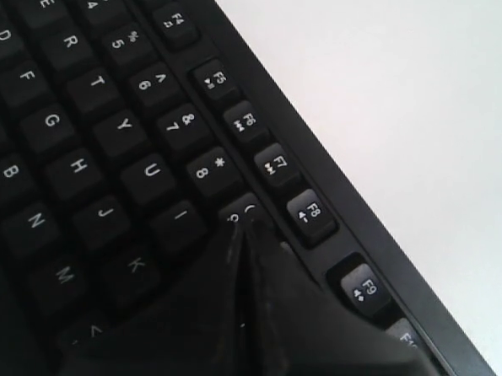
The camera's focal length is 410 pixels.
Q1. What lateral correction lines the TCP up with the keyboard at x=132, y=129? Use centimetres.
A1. My estimate is 3.7 centimeters left.

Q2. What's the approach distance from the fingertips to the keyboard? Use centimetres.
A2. About 3.7 centimeters.

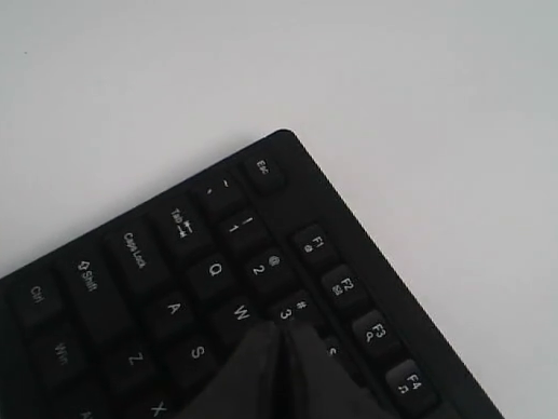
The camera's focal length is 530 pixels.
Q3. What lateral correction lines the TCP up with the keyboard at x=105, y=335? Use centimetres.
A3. My estimate is 5.9 centimeters left.

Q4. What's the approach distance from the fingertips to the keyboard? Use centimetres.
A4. About 6.3 centimeters.

